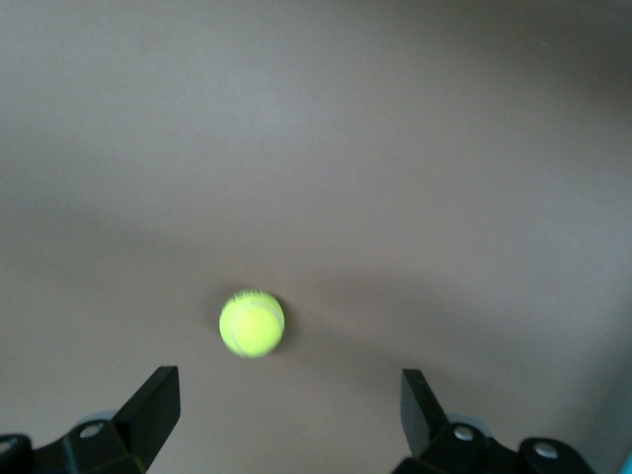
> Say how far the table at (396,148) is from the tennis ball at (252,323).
23.8 centimeters.
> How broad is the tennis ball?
7.0 centimeters.
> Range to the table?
40.9 centimeters.
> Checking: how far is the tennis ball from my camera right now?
39.0 centimeters.
